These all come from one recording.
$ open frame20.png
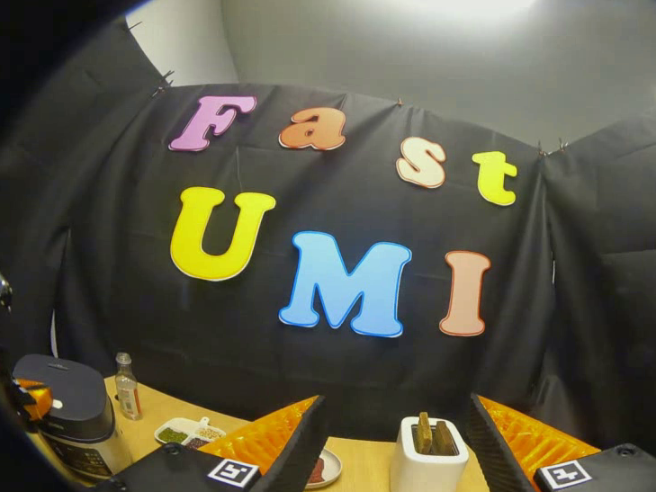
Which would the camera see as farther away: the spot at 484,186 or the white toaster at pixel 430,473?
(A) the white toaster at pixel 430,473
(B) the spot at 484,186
B
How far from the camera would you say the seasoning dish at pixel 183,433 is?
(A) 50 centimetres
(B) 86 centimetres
A
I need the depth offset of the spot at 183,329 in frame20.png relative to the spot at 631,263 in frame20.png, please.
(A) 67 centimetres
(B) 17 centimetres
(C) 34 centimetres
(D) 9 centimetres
C
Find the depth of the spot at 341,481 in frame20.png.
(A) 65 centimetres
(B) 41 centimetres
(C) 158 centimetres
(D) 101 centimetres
B
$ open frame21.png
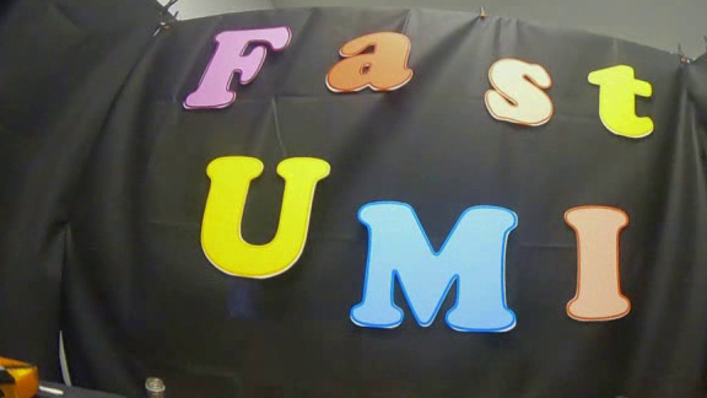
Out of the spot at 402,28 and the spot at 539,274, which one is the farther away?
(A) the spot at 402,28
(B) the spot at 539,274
A
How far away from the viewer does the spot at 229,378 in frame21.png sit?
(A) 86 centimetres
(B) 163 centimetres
A
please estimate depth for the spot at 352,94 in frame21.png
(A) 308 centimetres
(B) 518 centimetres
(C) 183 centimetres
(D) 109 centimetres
D
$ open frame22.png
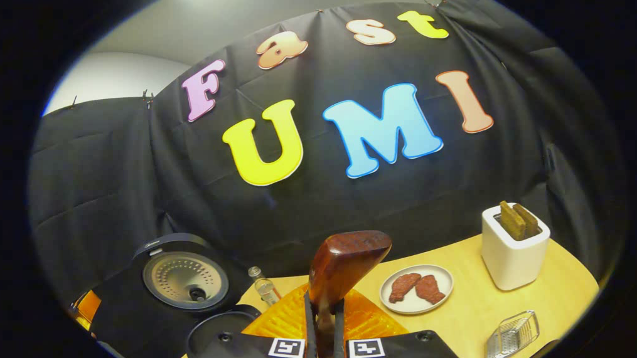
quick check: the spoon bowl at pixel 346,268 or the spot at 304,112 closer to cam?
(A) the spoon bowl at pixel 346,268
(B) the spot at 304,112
A
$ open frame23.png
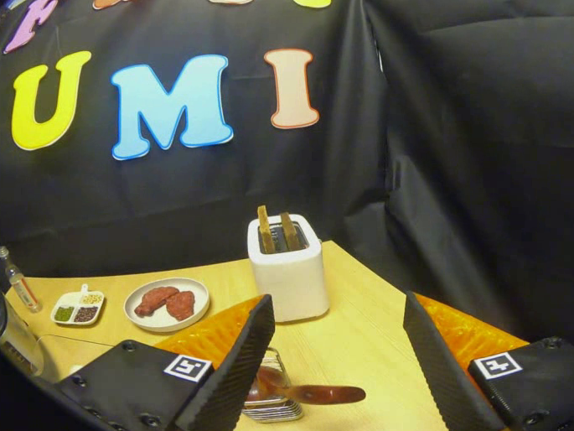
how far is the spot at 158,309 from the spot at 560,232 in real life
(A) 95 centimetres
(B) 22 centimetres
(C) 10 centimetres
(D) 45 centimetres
A
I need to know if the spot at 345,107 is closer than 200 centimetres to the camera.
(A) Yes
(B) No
A
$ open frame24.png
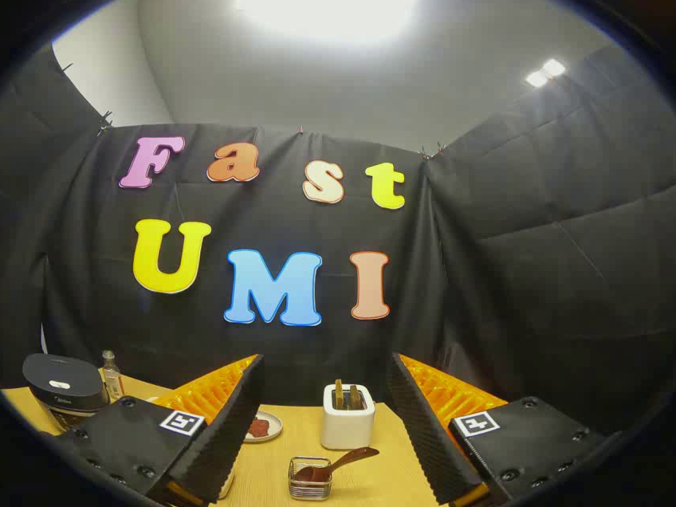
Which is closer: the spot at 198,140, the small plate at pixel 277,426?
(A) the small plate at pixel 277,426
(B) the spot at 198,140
A
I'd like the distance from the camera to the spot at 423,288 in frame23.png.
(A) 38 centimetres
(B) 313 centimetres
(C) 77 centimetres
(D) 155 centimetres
C
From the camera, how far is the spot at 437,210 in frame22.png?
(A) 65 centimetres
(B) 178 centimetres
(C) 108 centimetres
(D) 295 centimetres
A
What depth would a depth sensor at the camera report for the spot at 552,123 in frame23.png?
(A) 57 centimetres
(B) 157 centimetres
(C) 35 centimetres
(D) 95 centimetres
C
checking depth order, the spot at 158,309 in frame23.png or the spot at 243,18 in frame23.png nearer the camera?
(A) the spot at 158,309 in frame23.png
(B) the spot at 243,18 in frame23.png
A
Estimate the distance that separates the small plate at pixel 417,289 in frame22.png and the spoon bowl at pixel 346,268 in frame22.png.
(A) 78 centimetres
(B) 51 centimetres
B
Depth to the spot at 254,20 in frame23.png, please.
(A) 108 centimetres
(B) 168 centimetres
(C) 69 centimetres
C
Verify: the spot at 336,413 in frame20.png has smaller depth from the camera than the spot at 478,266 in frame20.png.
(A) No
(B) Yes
B
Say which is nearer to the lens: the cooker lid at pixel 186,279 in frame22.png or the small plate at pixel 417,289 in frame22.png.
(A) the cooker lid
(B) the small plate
A
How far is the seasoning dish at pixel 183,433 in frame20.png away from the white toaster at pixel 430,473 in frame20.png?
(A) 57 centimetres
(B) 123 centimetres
A
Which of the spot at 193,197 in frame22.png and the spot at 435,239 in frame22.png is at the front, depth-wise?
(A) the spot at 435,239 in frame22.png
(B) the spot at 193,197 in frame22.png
A
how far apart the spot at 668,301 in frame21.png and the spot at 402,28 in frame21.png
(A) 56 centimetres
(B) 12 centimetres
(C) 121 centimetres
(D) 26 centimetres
C
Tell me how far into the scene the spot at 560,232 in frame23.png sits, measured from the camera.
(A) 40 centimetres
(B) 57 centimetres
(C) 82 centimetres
A
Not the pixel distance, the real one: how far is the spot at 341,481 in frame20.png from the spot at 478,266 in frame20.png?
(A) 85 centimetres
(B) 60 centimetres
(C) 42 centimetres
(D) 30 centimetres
A
